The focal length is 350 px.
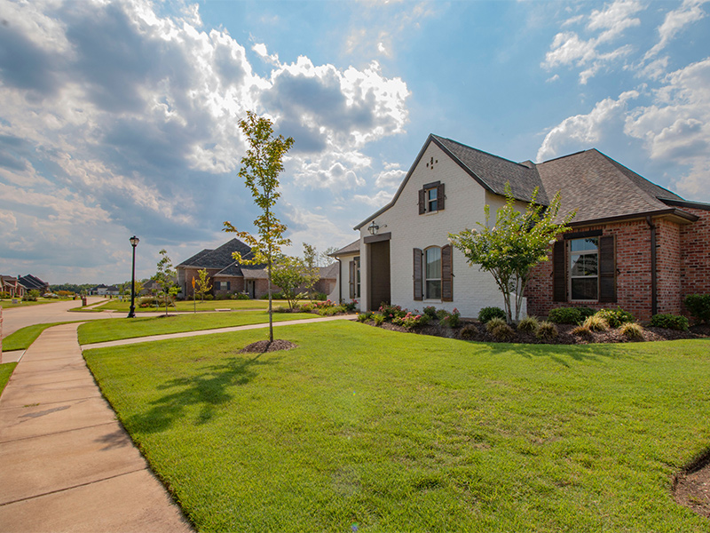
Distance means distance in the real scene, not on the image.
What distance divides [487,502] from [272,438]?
202 cm

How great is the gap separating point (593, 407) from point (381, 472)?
9.66 feet

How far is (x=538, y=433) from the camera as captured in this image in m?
3.52

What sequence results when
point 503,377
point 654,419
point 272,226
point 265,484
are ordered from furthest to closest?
1. point 272,226
2. point 503,377
3. point 654,419
4. point 265,484

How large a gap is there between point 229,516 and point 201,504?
0.27m

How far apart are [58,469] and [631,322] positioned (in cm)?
1110

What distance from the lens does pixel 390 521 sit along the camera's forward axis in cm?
227

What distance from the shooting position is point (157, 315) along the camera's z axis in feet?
62.2

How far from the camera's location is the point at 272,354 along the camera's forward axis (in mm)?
7445

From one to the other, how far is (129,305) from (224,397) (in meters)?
31.4

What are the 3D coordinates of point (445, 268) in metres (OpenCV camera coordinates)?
(3.41, 0.08, 12.95)

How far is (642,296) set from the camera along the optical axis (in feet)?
32.8

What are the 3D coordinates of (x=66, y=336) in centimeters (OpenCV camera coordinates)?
(-955, 230, 1143)

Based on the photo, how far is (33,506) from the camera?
2.57 metres

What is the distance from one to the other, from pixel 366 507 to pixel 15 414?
15.9 ft

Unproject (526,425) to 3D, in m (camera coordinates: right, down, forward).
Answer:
(1.84, 1.69, 3.70)

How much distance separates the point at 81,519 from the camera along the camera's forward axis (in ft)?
7.93

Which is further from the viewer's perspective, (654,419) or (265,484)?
(654,419)

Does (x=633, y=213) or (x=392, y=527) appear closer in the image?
(x=392, y=527)

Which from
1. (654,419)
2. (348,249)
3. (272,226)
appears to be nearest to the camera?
(654,419)

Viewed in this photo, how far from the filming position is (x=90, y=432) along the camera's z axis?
3.87 metres

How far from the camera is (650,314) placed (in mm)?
9711
